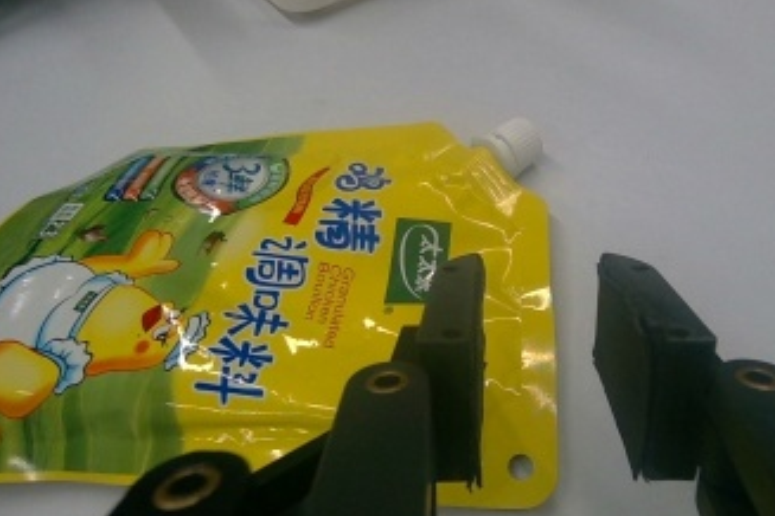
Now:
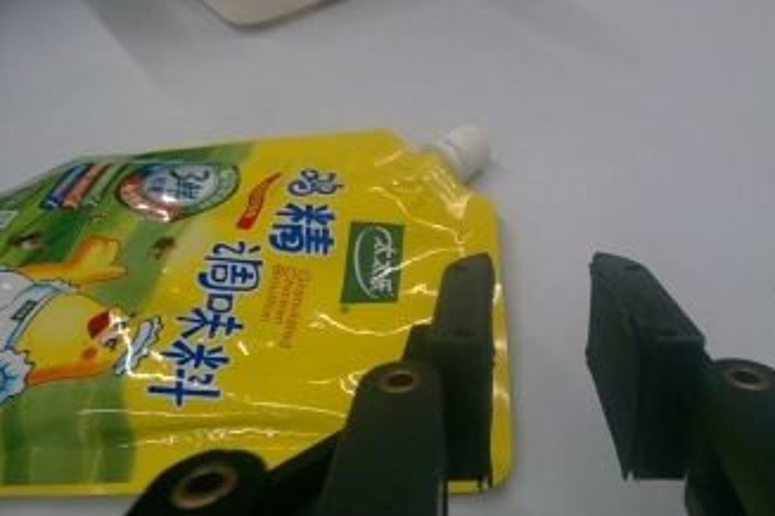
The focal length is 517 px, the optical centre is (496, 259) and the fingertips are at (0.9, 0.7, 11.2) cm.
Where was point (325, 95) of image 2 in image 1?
[376, 87]
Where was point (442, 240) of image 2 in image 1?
[489, 239]
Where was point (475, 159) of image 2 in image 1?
[526, 154]
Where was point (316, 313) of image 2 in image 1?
[360, 313]
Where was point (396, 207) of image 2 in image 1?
[444, 203]
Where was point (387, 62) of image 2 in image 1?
[439, 52]
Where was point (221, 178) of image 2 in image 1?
[271, 172]
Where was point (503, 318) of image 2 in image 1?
[552, 324]
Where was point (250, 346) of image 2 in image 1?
[294, 345]
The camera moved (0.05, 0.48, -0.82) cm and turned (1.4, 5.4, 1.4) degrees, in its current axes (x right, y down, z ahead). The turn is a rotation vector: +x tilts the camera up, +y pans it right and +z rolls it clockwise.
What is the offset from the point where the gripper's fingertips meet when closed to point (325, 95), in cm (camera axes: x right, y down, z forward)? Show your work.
In image 1: (376, 87)
Lens distortion: small
Without the rotation = (376, 87) rotated by (-1.4, -5.4, -1.4) degrees = (320, 100)
Shift in x = 320 − 325 = -5 px, too small to triangulate
Depth by eye ≈ 26.8 cm
Right of the camera = (x − centre x) × depth ÷ focal length = (325 − 496) × 26.8 ÷ 517 = -8.9 cm
Down from the camera = (y − centre y) × depth ÷ focal length = (95 − 259) × 26.8 ÷ 517 = -8.5 cm
Offset = (right, down, depth) − fingertips = (-8.9, -8.5, 26.8) − (0.9, 0.7, 11.2) = (-9.8, -9.2, 15.6) cm
Would closing now pinch that exact spot? no
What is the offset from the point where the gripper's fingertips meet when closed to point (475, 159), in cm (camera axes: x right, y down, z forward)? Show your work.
In image 1: (526, 154)
Lens distortion: small
Without the rotation = (526, 154) rotated by (-1.4, -5.4, -1.4) degrees = (475, 167)
Shift in y = 167 − 159 = 8 px, too small to triangulate
Depth by eye ≈ 21.4 cm
Right of the camera = (x − centre x) × depth ÷ focal length = (475 − 496) × 21.4 ÷ 517 = -0.9 cm
Down from the camera = (y − centre y) × depth ÷ focal length = (159 − 259) × 21.4 ÷ 517 = -4.1 cm
Offset = (right, down, depth) − fingertips = (-0.9, -4.1, 21.4) − (0.9, 0.7, 11.2) = (-1.8, -4.8, 10.2) cm
Would closing now pinch that exact spot? no
